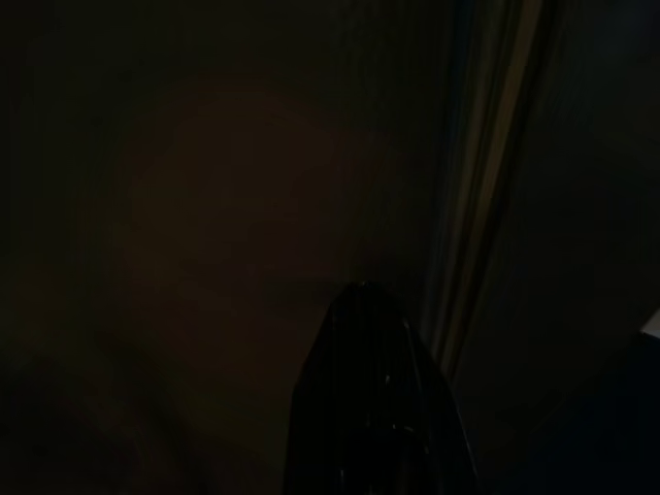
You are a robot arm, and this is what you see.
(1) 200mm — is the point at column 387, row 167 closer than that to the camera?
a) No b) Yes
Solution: b
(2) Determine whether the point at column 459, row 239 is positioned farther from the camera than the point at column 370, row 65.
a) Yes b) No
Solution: a
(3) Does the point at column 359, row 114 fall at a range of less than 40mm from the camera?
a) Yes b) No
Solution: b
